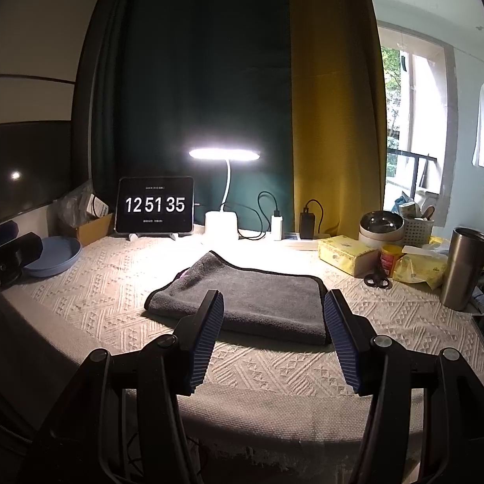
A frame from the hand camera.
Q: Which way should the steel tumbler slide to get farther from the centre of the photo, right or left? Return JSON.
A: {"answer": "right"}
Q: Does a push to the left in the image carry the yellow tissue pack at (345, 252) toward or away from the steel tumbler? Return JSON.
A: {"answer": "away from"}
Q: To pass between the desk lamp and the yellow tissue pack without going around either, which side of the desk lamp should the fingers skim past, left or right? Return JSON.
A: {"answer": "right"}
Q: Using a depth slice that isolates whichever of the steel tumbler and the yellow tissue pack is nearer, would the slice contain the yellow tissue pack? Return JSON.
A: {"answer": "no"}
